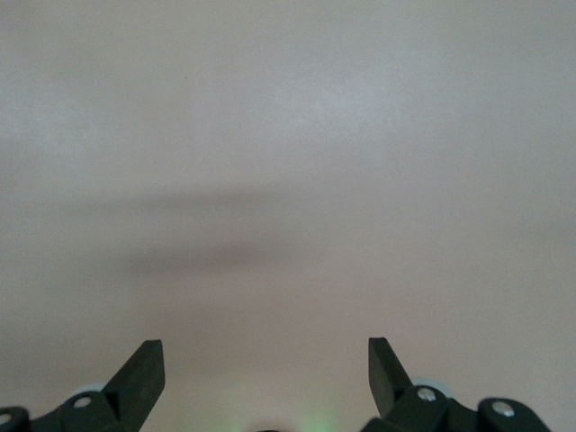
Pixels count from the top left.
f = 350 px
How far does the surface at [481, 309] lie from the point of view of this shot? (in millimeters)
about 628 mm
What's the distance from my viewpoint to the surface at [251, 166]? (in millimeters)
about 567 mm
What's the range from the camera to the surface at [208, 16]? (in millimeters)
about 520 mm
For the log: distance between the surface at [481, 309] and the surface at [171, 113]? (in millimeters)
about 633 mm
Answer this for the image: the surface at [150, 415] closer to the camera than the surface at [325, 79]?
no
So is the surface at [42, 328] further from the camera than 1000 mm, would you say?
no
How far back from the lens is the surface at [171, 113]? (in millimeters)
about 548 mm
